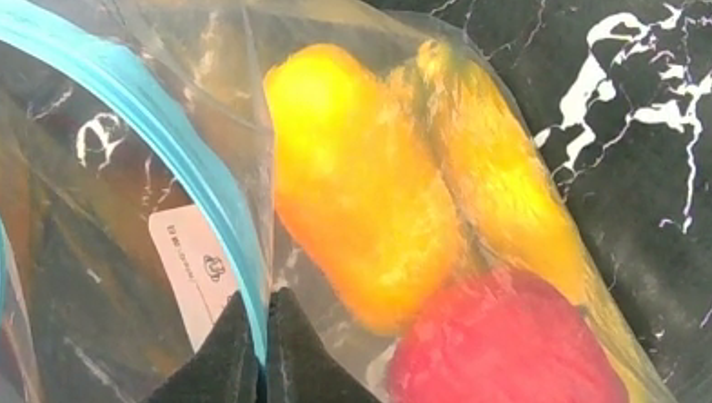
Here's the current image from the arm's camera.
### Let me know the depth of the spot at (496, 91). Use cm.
34.4 centimetres, roughly.

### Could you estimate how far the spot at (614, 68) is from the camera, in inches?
The camera is 13.0 inches from the spot at (614, 68).

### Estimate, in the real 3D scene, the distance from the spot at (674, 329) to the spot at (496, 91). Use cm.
About 12.2 centimetres.

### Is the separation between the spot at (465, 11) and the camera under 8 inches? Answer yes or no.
No

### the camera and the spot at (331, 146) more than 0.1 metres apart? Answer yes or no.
Yes

